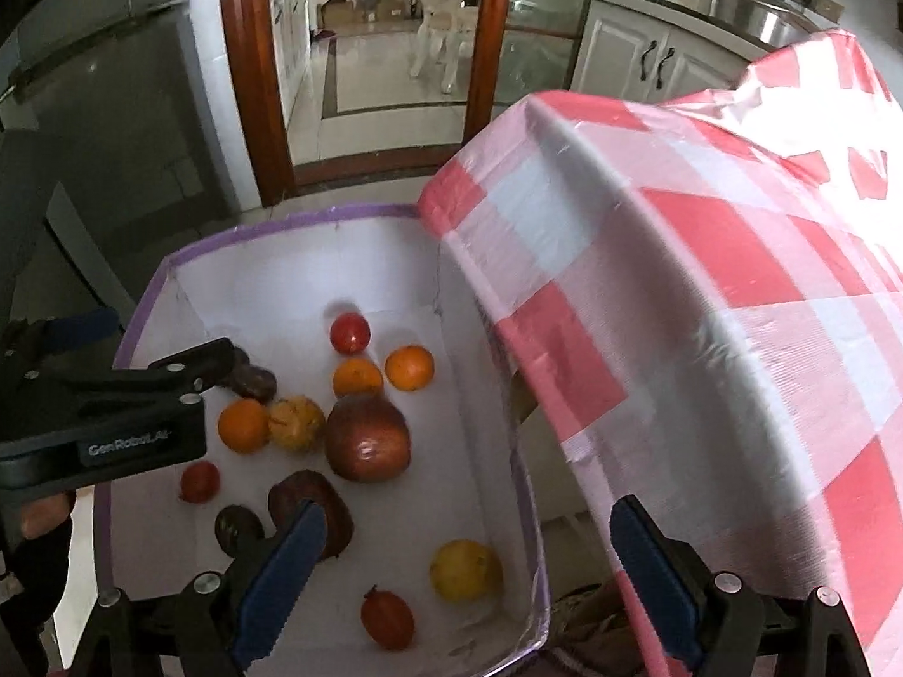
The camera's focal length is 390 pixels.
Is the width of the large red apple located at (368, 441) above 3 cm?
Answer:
Yes
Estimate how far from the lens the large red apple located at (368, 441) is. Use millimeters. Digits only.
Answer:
242
